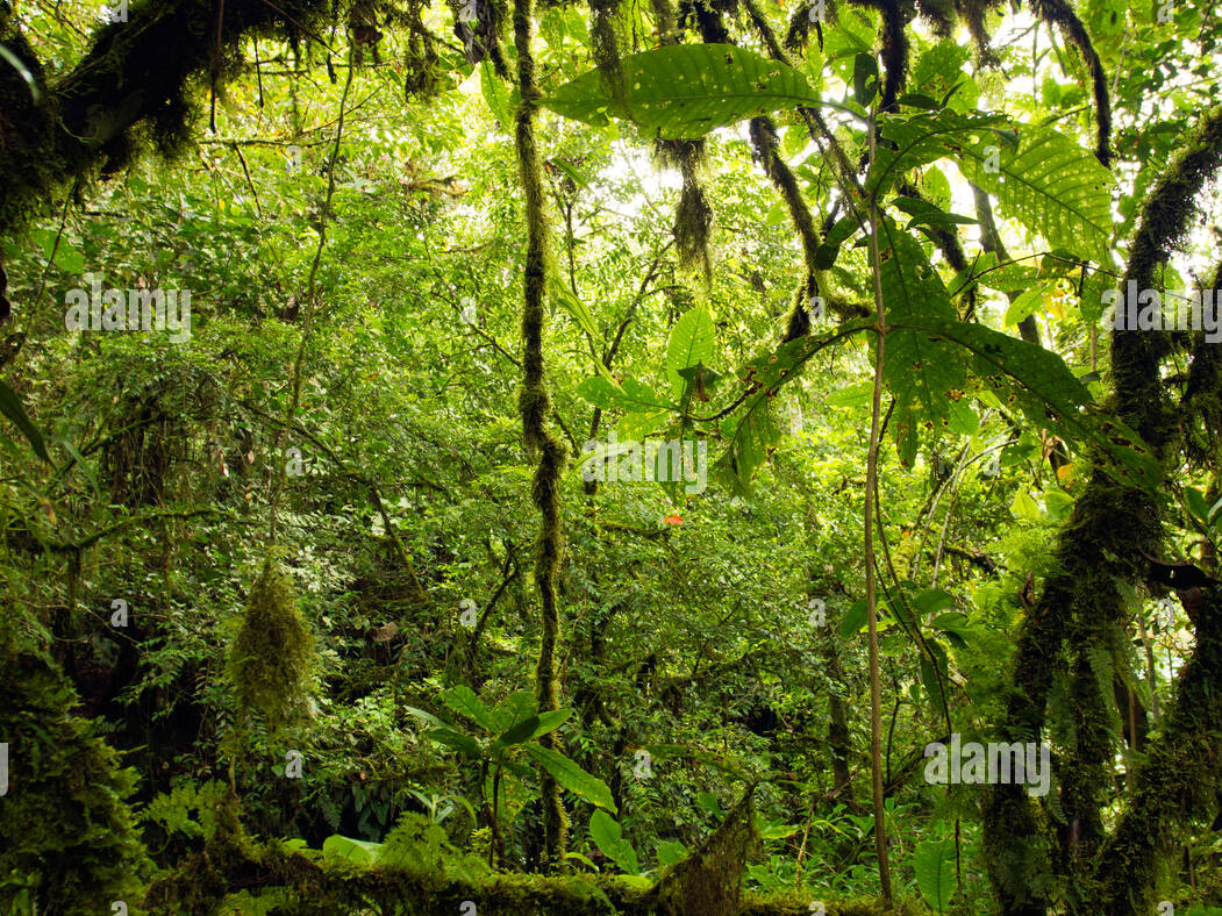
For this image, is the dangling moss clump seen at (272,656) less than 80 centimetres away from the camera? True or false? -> false
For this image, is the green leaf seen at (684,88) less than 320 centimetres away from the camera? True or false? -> true
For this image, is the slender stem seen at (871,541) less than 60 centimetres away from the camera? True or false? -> false
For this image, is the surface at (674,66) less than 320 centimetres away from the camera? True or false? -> true
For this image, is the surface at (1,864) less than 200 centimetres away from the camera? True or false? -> true
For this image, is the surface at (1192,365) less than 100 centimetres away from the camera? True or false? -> false
